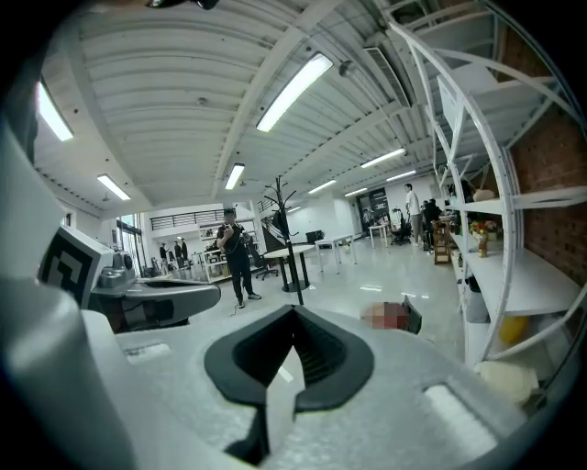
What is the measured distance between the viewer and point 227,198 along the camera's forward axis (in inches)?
170.93

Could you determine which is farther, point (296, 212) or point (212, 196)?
point (296, 212)

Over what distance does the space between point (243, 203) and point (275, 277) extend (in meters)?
2.936

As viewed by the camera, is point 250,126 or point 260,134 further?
point 260,134

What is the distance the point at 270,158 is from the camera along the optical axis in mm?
2953

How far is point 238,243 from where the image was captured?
7.035ft

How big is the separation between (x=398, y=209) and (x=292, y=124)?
13.394ft

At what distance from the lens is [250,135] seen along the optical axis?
6.761ft

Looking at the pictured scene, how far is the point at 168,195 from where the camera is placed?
122.72 inches

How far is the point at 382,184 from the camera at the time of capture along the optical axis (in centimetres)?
473.7

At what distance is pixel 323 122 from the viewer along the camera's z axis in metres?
2.041

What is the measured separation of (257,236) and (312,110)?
3.949 metres

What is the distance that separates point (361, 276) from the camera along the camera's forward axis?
2.404m

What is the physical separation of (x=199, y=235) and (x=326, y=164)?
13.842ft

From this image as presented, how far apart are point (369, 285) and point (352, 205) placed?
394.1 cm

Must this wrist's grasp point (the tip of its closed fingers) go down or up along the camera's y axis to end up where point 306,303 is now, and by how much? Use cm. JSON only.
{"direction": "down", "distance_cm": 92.0}

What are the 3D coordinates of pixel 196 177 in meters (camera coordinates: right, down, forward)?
(-2.395, -1.453, 2.836)

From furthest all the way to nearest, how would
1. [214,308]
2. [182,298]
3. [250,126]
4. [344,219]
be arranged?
[344,219] > [214,308] > [250,126] > [182,298]

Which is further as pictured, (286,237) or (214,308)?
(214,308)

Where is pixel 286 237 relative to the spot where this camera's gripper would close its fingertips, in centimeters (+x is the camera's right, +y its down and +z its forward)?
(-8.3, -4.8, 144.7)

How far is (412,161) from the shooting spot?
3.841 meters

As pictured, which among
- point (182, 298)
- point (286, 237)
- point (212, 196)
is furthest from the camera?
point (212, 196)

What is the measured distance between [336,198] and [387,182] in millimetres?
2266

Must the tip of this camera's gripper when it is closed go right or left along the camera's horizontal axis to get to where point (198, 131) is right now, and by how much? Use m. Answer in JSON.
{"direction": "left", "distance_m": 1.495}

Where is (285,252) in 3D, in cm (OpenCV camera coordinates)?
(-15.3, 27.6, 236.9)

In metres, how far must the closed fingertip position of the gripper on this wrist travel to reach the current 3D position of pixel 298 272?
3.635

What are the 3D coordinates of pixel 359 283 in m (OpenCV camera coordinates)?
(1.095, 0.786, 2.171)
